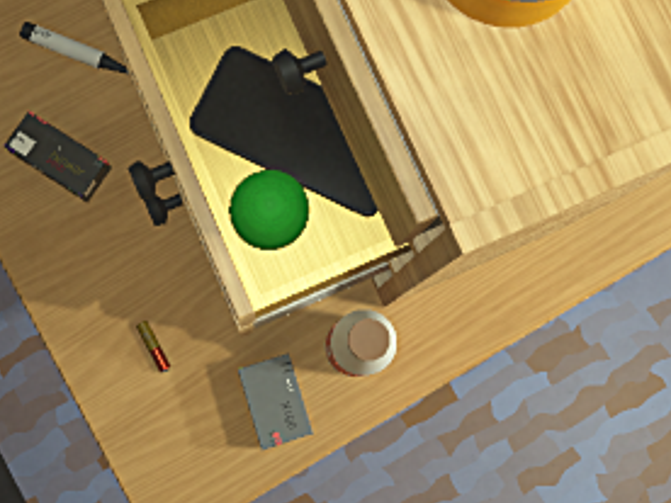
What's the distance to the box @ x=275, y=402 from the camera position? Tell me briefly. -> The camera is 35.2 inches from the box @ x=275, y=402.
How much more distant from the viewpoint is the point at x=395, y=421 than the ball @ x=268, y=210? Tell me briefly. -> About 39.2 inches.
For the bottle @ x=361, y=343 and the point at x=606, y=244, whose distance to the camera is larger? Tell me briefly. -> The point at x=606, y=244, by depth.
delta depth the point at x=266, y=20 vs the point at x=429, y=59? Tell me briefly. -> 9.5 inches, approximately.
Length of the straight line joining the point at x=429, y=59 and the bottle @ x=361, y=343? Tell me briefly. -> Approximately 10.9 inches.
